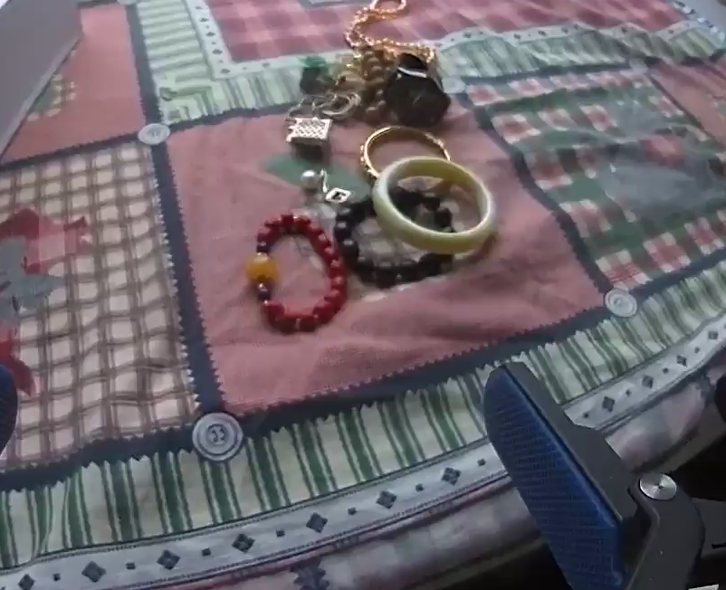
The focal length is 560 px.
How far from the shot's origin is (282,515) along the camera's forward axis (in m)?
0.236

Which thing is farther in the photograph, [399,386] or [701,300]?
[701,300]

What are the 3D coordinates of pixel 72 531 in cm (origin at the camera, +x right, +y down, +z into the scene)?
(-11.6, 10.6, 20.0)

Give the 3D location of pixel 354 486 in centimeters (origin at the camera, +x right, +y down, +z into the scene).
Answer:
(-0.1, 8.8, 24.9)

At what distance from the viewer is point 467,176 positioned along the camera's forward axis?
356 millimetres

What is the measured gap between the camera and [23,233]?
30.4 centimetres

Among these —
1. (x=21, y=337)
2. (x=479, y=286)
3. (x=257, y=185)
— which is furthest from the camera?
(x=257, y=185)

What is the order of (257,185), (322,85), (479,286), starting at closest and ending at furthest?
(479,286)
(257,185)
(322,85)

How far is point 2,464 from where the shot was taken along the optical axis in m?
0.219

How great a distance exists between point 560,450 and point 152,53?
18.43 inches

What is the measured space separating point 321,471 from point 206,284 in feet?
0.406

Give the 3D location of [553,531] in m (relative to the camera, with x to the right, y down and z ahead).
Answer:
(0.035, 0.042, 0.088)

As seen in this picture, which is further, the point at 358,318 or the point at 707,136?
the point at 707,136

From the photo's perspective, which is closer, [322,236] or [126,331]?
[126,331]

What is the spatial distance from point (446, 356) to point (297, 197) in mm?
140

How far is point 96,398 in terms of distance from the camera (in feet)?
0.796

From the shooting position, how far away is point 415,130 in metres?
0.395

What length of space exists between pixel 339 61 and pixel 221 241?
0.709 feet

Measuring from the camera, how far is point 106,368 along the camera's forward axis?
255 millimetres

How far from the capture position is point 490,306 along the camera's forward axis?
1.026ft

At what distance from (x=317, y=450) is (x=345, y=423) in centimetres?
1.9

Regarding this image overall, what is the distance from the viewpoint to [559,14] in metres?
0.548

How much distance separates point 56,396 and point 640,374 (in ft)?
1.041
